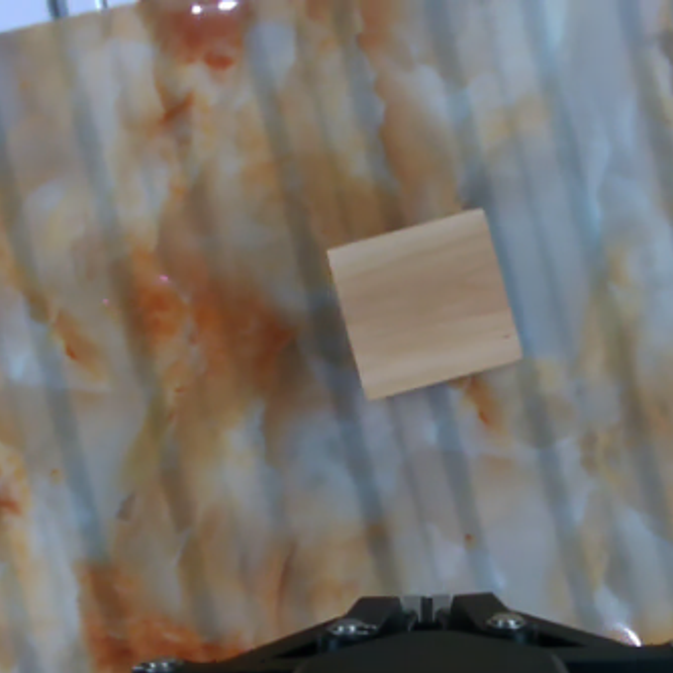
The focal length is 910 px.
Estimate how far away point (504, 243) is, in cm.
39.6
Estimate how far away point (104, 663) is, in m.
0.40
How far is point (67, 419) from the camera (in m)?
0.40
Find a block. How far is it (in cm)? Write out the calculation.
Location: (419, 275)
Edges: (345, 326), (501, 284)
Span in the image = sqrt((501 - 345)^2 + (326 - 284)^2) = 162 px
True span ≈ 6.0 cm
Depth = focal length * true span / span in the image = 910 * 6.0 / 162 = 33.7 cm
